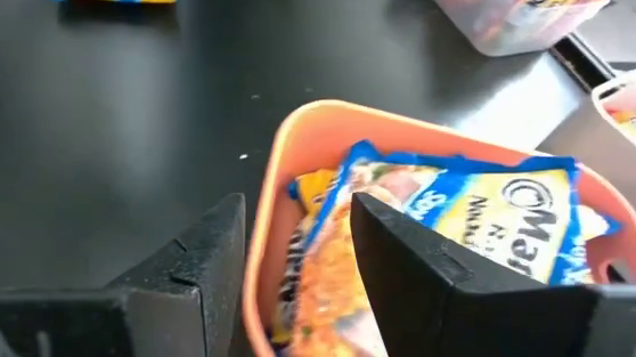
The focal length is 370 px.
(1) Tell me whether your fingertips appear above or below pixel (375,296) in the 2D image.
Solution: above
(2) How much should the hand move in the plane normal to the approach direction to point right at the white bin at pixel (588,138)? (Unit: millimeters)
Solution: right 212mm / down 27mm
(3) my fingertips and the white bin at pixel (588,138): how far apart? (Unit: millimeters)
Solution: 260mm
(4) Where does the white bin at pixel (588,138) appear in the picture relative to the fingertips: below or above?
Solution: above
